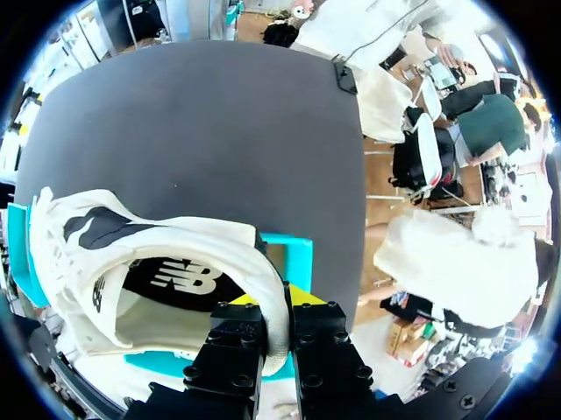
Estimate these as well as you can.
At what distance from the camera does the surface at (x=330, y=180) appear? Approx. 464 mm.
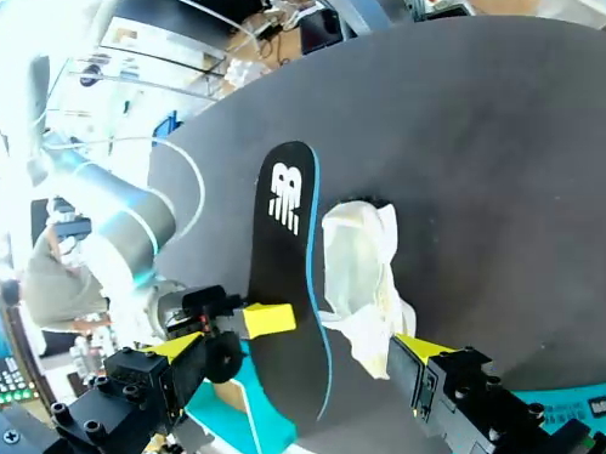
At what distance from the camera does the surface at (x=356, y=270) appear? Approx. 373 mm.
